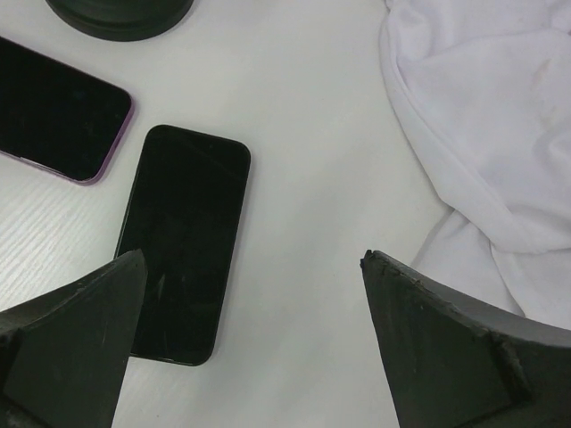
> What's the distance to the spot at (306, 343) from the camera position, in centimetres? Reply in plain English.
It's 25.1 cm away.
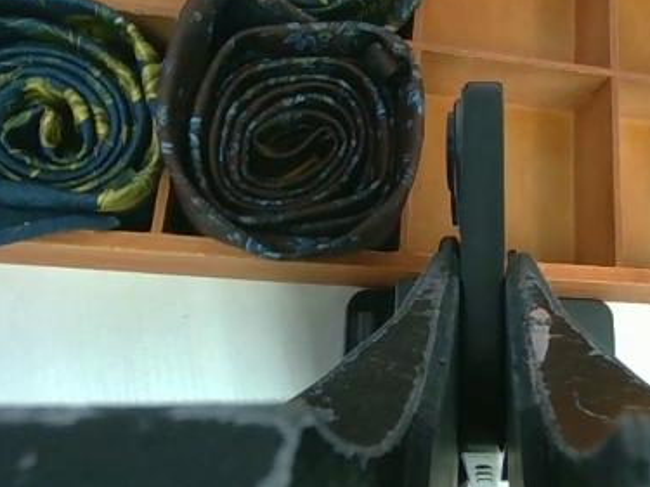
> What's the distance to the spot at (21, 293) from the camera position, in centimetres? Reply in plain English.
It's 31.0 cm away.
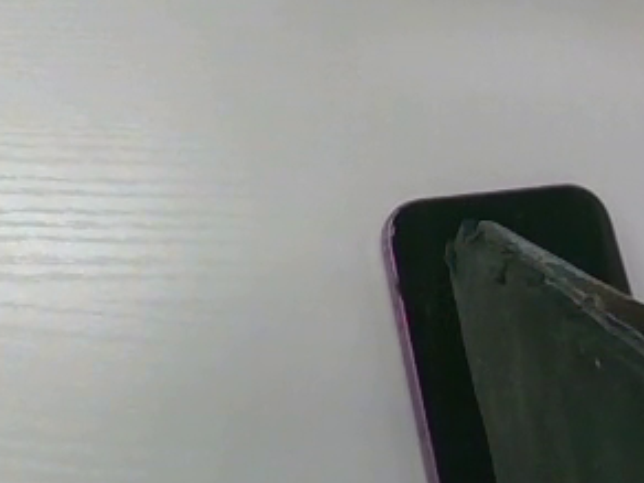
> What's the distance to the spot at (530, 100) from the camera position, in centimetres? Reply in plain English.
It's 32.4 cm away.
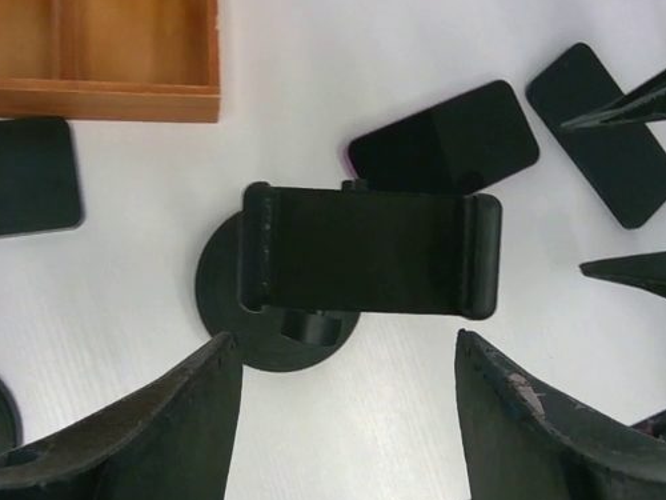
> What's the distance to the spot at (263, 246) from the camera position, in centimetres? Reply in plain English.
It's 15.7 cm away.
